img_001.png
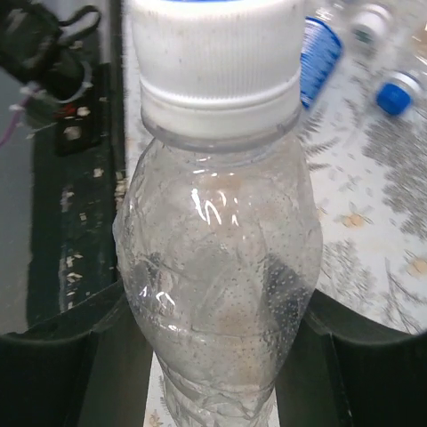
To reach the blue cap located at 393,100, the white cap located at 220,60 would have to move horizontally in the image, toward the right.
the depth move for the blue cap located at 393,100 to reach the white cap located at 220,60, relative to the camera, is closer
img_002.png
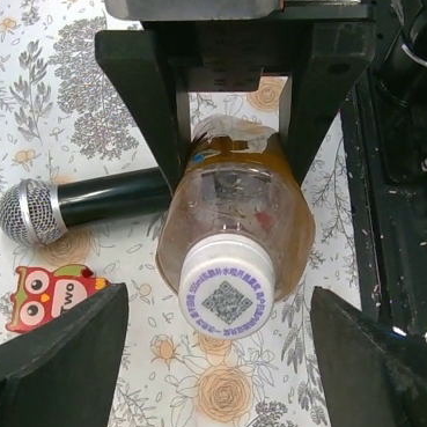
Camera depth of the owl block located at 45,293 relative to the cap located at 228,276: farther.
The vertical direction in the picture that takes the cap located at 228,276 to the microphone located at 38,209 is up.
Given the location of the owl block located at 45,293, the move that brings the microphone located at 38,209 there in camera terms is 0.1 centimeters right, 6.0 centimeters down and 1.0 centimeters forward.
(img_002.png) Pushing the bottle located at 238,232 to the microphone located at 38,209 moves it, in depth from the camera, farther
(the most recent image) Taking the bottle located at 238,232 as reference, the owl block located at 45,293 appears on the left side in the photo.
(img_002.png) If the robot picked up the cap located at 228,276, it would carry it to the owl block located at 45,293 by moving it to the left in the frame.
